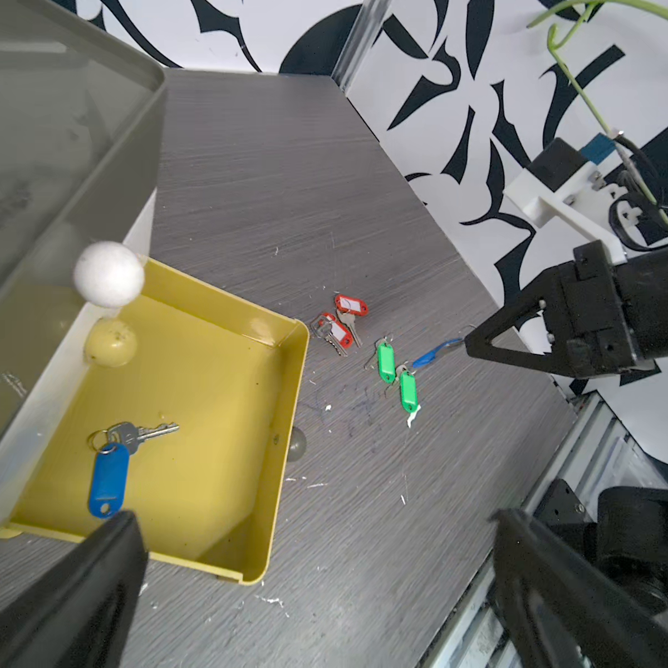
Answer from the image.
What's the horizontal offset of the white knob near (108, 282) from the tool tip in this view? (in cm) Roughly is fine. 9 cm left.
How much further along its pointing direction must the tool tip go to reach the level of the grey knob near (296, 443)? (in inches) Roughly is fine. The grey knob near (296, 443): 7 in.
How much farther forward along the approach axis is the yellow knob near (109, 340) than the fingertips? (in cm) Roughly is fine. 13 cm ahead.
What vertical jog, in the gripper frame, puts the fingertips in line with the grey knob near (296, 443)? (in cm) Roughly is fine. Shift 15 cm down.
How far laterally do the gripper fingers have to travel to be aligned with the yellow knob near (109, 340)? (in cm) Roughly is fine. 12 cm left.
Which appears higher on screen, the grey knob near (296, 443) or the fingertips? In the picture, the grey knob near (296, 443) appears higher than the fingertips.
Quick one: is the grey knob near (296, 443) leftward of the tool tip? Yep
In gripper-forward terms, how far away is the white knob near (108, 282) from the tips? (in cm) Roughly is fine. 9 cm more.
